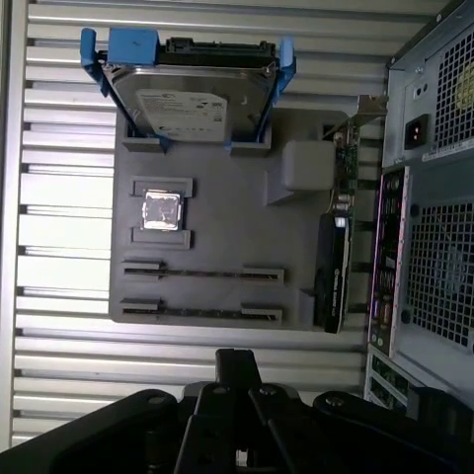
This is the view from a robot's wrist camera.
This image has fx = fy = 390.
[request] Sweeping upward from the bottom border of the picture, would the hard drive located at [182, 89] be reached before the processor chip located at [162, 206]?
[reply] no
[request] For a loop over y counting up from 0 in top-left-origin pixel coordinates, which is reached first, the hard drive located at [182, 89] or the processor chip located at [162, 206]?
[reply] the hard drive
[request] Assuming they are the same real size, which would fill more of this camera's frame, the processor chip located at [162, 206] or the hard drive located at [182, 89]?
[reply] the hard drive
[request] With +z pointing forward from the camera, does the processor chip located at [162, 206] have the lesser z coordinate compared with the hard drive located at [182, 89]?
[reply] no
